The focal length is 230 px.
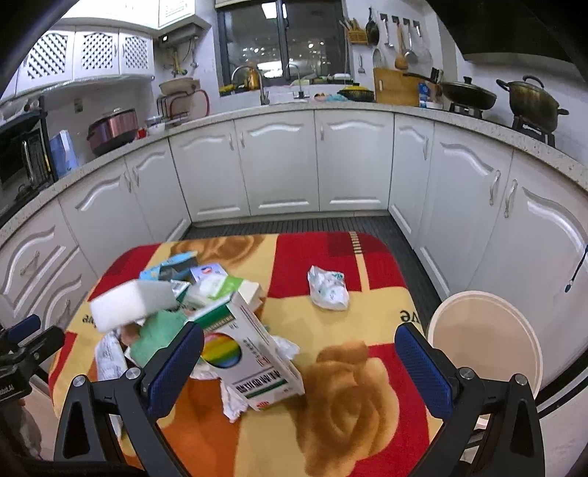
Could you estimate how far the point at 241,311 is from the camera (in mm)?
155

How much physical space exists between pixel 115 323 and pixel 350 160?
134.7 centimetres

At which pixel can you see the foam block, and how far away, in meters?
(133, 301), 0.137 meters

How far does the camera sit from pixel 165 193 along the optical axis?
1.161 meters

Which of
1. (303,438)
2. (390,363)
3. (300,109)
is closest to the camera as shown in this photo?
(303,438)

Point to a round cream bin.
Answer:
(484, 341)

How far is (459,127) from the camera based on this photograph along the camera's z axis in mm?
508

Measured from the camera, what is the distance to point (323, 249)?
36.3cm

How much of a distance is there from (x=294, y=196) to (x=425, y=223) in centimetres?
80.5

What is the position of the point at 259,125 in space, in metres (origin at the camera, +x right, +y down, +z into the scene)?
(-0.202, -0.762, 1.104)

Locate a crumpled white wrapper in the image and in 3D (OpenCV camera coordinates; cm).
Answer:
[327,288], at (3.7, 3.3, 26.2)

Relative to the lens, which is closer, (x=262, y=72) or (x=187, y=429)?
(x=187, y=429)

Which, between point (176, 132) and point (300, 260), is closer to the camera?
point (300, 260)

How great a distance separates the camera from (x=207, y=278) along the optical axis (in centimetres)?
25.7

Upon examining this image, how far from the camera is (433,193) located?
2.607 ft

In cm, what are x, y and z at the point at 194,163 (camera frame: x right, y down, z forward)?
(-64.1, -61.7, 123.8)

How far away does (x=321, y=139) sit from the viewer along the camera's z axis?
3.787 feet

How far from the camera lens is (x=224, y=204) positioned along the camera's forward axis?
4.707 ft

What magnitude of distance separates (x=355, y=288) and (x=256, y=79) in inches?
71.13

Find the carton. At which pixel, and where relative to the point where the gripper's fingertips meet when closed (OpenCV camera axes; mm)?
[257,355], offset (-29, 35, 28)

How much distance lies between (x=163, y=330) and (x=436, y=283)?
3.177ft
